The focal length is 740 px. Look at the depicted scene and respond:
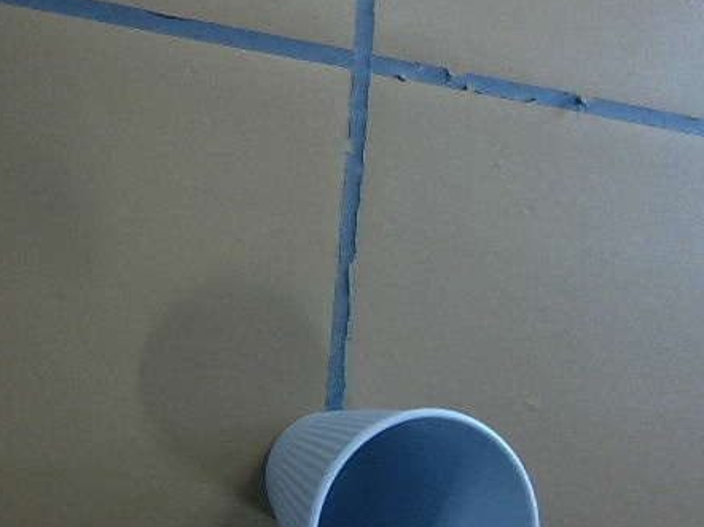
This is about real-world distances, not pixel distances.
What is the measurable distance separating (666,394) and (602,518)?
0.076m

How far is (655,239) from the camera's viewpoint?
0.423 meters

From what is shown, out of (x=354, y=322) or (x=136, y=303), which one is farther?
(x=354, y=322)

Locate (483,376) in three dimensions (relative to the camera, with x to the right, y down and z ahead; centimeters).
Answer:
(6.6, 5.7, 38.0)

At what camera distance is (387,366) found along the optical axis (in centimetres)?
36.2

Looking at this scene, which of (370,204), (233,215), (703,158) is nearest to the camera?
(233,215)

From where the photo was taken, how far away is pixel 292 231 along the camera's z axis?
350 mm

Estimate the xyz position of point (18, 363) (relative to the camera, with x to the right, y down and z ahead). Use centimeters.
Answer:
(-14.0, 4.2, 30.4)

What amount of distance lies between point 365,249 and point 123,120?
0.423 feet

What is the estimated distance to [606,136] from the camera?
16.42 inches

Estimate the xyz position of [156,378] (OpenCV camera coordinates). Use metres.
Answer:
(-0.086, 0.051, 0.324)

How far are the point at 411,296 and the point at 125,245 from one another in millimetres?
140

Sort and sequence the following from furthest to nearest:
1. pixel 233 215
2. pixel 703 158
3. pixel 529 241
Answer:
pixel 703 158, pixel 529 241, pixel 233 215

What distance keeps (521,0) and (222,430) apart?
274 mm

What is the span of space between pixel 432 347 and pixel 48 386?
18.0 cm

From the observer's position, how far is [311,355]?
349 mm

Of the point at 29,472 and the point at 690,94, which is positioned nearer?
the point at 29,472

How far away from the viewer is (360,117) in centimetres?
36.7

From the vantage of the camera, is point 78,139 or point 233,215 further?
point 233,215

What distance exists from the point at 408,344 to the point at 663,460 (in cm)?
16.1

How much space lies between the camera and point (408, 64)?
1.240 feet

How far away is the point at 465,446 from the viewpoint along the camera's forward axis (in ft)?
0.911

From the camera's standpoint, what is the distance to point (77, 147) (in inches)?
12.52
